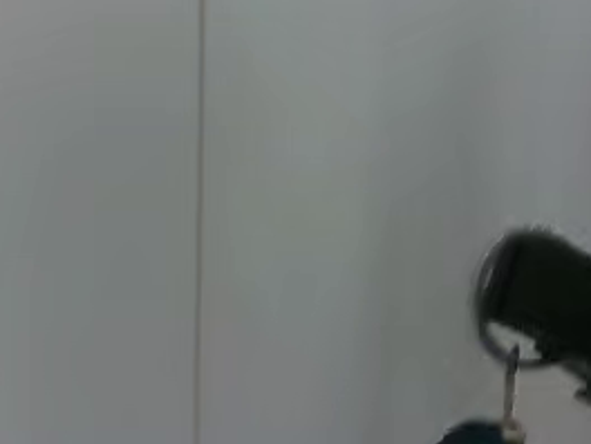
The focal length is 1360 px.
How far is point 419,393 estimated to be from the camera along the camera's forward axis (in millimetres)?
961

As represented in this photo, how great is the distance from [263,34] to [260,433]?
0.23 meters

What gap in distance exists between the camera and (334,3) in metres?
0.89

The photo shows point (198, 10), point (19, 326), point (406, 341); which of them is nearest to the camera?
point (19, 326)

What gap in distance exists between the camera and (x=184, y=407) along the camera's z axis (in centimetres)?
71.2

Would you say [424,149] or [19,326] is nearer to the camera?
[19,326]

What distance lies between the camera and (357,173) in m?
0.90

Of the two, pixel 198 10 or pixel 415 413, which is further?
pixel 415 413

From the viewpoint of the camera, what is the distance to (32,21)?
626 mm

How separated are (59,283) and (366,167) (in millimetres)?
329

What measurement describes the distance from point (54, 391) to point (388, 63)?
1.361ft

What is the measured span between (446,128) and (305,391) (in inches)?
11.43

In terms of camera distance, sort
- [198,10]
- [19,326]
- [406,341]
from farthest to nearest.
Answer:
[406,341]
[198,10]
[19,326]

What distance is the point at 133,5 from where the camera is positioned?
27.34 inches

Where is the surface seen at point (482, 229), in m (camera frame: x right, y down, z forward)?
(0.146, 0.006, 1.081)

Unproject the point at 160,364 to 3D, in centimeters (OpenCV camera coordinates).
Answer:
(-7.0, 7.3, 69.6)

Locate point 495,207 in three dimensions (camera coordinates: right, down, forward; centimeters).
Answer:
(16.0, -1.1, 110.8)

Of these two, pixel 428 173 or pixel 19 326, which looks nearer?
pixel 19 326

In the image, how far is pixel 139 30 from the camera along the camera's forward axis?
0.70 m

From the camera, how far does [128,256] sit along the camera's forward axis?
67.9cm

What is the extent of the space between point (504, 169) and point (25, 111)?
0.59m

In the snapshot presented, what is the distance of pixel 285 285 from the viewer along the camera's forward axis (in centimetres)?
80.9

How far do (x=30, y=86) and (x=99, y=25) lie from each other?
64mm
